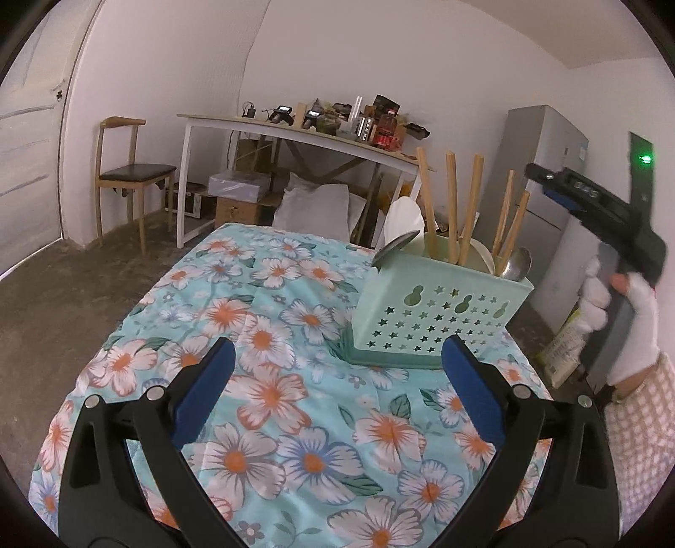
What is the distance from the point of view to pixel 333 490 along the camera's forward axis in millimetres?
132

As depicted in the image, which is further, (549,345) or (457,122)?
(457,122)

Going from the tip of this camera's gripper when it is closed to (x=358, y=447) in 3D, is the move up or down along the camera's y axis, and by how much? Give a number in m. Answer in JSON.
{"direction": "down", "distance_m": 0.108}

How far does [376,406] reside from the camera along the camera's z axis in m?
0.213

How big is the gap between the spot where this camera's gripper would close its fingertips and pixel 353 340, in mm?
146

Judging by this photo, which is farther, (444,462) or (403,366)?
(403,366)

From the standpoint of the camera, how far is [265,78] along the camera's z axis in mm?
1880

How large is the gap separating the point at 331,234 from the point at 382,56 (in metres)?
1.719

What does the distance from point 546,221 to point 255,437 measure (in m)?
2.288

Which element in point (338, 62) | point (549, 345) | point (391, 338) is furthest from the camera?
point (338, 62)

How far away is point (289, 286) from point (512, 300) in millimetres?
269

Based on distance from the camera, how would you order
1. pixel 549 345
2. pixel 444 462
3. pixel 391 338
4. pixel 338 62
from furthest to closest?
pixel 338 62, pixel 549 345, pixel 391 338, pixel 444 462

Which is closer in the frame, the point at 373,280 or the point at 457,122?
the point at 373,280

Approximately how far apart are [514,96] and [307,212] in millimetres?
2295

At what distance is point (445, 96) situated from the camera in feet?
5.855

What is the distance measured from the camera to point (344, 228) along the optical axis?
1628mm

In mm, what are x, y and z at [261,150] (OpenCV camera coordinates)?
(-574, -866, 1707)

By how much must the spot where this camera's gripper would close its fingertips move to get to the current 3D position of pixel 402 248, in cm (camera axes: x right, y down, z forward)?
(5.0, -5.0, 7.3)

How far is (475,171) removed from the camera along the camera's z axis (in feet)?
0.509

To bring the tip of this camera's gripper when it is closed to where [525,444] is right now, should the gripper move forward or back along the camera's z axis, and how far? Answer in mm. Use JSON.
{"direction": "back", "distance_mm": 89}

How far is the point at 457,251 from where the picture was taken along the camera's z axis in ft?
0.683

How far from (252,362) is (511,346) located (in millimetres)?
405

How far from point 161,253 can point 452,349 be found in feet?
4.811

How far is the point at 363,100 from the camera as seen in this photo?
6.202ft

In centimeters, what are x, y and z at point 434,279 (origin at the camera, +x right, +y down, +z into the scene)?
(8.3, 1.0, 21.6)

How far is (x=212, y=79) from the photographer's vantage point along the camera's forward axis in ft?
5.045

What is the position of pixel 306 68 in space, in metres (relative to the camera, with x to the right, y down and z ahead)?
(-0.297, -1.795, 1.809)
